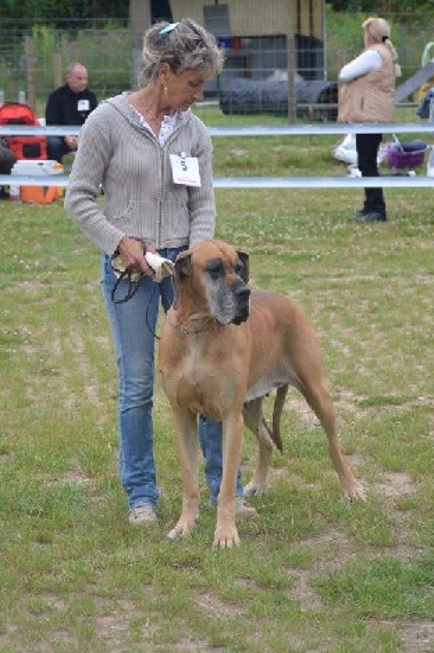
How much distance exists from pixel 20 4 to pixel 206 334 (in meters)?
23.2

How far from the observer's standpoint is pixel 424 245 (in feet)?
42.6

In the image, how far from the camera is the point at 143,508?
5733mm

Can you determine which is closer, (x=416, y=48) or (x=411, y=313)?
(x=411, y=313)

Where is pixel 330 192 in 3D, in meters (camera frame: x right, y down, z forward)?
(1.40, -1.65, 17.41)

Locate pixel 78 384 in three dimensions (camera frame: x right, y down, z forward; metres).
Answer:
(-0.81, 0.34, 8.24)

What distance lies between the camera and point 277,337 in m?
5.75

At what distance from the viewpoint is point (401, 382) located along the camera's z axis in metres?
8.08

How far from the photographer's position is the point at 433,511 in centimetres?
579

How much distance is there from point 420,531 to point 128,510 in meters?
1.22

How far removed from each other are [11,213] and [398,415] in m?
9.03

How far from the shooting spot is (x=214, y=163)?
19.7 metres

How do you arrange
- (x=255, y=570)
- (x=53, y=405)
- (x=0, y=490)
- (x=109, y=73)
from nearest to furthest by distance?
(x=255, y=570)
(x=0, y=490)
(x=53, y=405)
(x=109, y=73)

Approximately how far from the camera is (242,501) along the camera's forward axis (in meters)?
5.85

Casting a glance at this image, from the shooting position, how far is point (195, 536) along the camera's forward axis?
217 inches

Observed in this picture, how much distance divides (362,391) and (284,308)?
220cm

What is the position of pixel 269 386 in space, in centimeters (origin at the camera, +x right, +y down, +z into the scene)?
(22, 25, 585)

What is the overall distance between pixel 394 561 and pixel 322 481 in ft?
3.89

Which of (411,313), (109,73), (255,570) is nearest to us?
(255,570)

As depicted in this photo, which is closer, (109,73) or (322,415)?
(322,415)

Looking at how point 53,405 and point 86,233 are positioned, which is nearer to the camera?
point 86,233

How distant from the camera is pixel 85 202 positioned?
18.2 ft

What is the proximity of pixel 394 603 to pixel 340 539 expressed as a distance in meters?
0.81
